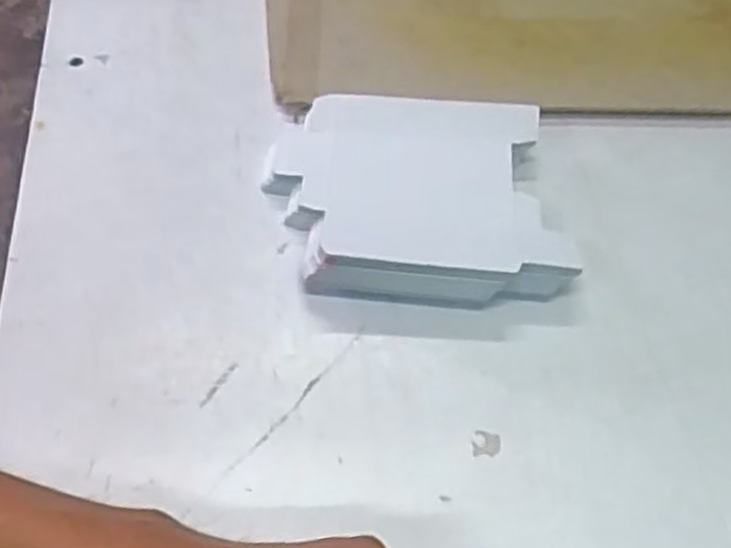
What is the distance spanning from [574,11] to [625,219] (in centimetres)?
17.3

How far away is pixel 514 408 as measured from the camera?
369 mm

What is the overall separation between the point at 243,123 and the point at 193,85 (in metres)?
0.05

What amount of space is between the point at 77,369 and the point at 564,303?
0.24 meters

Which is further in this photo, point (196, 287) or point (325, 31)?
point (325, 31)

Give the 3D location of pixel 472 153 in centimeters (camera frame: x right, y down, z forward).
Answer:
(5.8, -6.5, 42.1)

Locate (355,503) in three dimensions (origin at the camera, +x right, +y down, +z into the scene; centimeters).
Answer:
(-0.4, 10.1, 34.1)

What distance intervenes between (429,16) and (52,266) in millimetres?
289

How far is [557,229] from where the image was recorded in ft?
1.36

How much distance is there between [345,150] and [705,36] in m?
0.26

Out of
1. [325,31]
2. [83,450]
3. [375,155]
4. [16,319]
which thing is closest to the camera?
[83,450]

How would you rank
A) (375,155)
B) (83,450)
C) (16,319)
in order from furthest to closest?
(375,155) > (16,319) > (83,450)

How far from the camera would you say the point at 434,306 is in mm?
397

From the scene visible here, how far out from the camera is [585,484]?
1.143 ft

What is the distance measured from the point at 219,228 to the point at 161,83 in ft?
0.42

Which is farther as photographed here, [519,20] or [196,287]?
[519,20]

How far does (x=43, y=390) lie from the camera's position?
14.39 inches

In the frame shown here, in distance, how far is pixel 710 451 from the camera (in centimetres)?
36.3

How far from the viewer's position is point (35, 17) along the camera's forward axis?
4.995 ft

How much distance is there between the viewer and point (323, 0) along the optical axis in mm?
528

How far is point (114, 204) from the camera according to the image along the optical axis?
0.44 meters

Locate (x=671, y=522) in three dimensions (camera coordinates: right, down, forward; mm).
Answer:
(133, 108, 340)

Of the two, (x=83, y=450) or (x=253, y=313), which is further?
(x=253, y=313)
